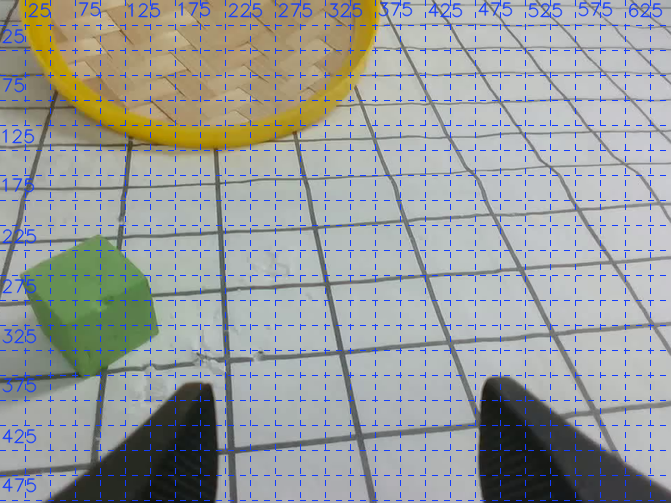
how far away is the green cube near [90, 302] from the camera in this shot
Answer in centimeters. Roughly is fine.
22
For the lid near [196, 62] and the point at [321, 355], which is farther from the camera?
lid near [196, 62]
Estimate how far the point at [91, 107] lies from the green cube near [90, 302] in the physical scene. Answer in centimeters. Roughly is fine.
17
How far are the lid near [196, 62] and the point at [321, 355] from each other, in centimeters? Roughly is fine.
23
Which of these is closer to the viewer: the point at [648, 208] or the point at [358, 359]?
point at [358, 359]
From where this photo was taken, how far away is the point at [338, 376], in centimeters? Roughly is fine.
25
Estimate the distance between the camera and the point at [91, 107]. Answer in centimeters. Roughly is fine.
35
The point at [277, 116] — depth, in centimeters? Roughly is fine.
36
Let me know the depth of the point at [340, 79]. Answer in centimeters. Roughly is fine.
37
